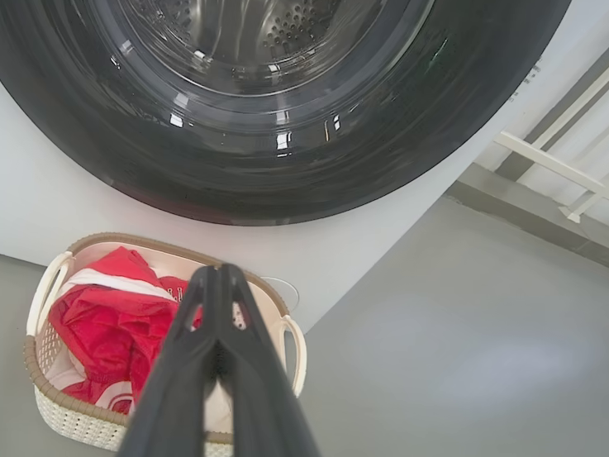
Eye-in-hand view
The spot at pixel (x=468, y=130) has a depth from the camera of 42 cm.
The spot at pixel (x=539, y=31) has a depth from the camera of 36 cm.
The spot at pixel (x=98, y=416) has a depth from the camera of 32 cm.
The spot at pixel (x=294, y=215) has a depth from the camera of 46 cm.
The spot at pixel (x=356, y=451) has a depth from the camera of 63 cm.
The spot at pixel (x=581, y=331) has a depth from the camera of 136 cm.
